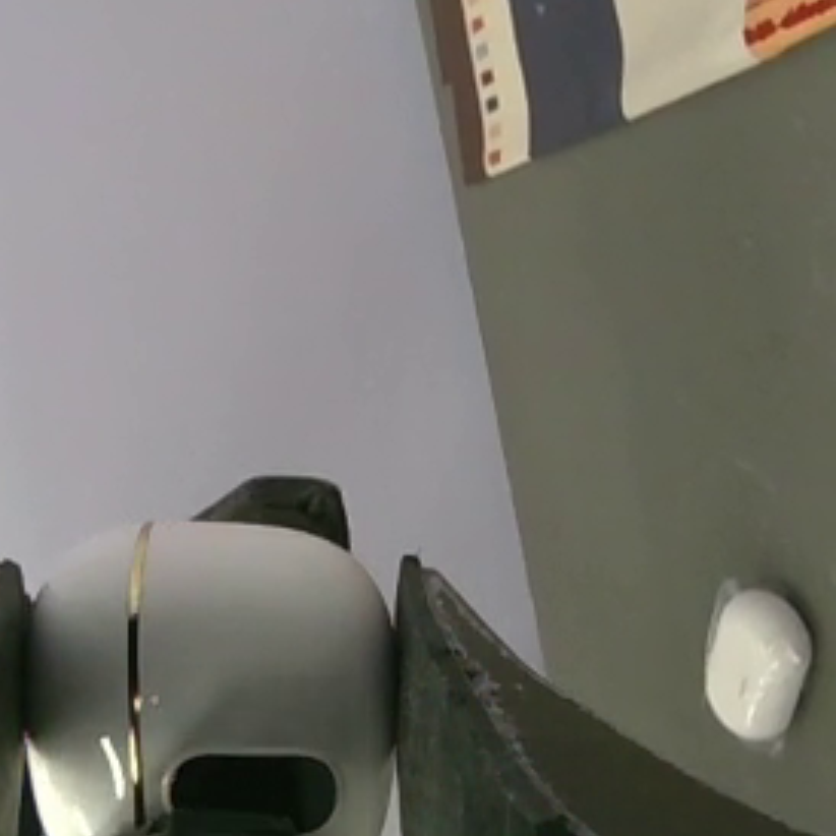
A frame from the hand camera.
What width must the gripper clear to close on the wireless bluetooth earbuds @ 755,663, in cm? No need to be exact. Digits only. 4
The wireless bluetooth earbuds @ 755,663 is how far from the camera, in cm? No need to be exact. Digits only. 46
